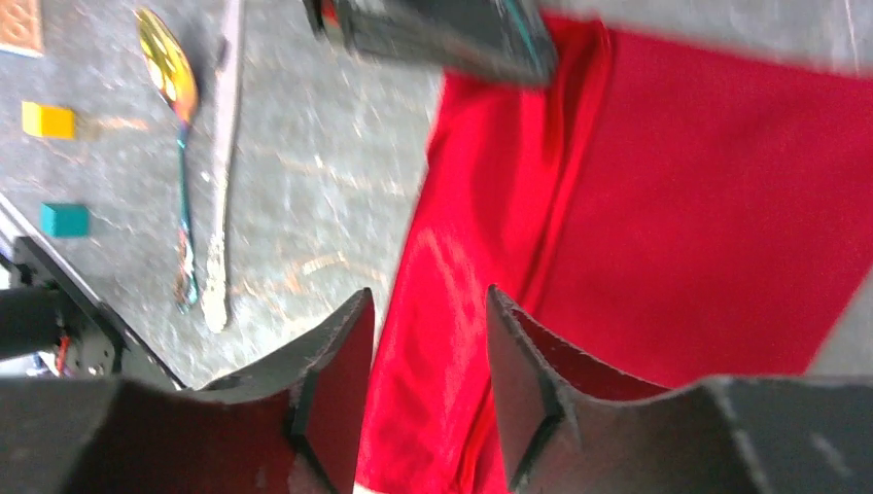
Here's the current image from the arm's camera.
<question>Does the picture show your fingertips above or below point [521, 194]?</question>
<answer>below</answer>
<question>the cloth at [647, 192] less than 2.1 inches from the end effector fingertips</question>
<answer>nope</answer>
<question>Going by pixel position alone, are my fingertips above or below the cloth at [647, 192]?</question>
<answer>below</answer>
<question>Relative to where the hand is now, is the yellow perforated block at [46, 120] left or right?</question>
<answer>left</answer>
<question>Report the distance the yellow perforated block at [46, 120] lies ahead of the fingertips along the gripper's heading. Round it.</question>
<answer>roughly 0.24 meters</answer>
